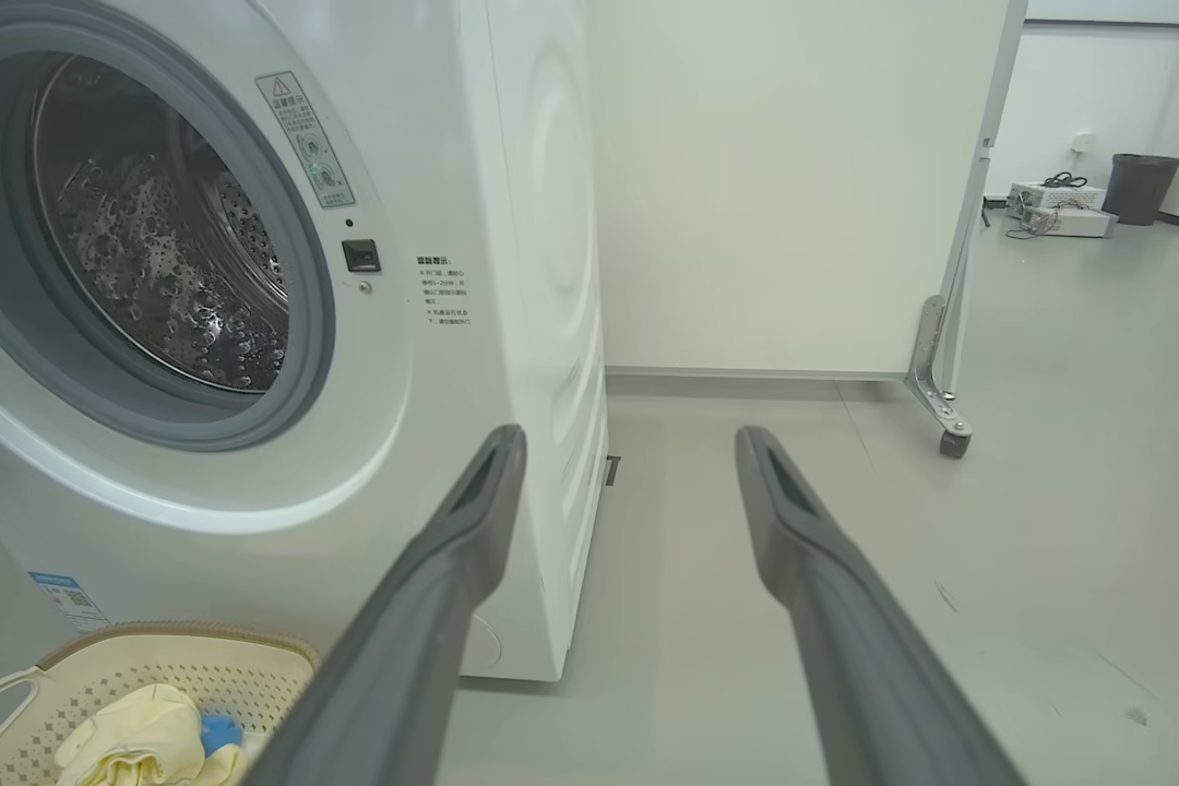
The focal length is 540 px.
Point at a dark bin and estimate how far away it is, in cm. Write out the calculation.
Location: (1140, 181)
Opposite edges: (1134, 224), (1149, 155)
Size in pixels = sqrt((1149 - 1134)^2 + (224 - 155)^2) = 71 px
True size ≈ 28.2 cm
Depth = focal length * true size / size in pixels = 540 * 28.2 / 71 = 214.5 cm
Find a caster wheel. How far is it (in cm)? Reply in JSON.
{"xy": [951, 443], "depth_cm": 92.4}
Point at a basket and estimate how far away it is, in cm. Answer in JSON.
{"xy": [242, 669], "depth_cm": 51.5}
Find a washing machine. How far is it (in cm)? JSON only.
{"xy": [141, 238], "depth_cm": 58.2}
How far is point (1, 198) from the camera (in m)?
0.418
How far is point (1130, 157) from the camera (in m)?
2.254
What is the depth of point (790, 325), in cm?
100.8
